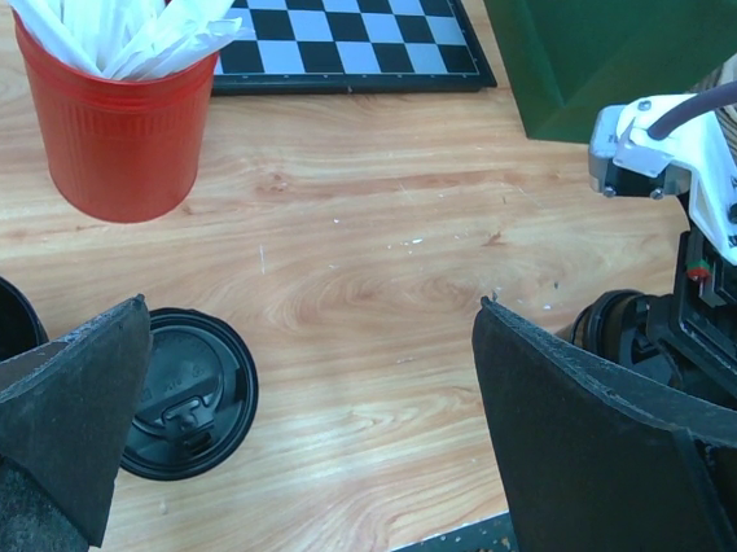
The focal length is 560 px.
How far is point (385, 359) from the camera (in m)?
0.412
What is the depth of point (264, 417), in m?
0.371
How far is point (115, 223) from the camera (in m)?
0.397
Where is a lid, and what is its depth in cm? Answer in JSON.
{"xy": [198, 402], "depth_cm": 31.2}
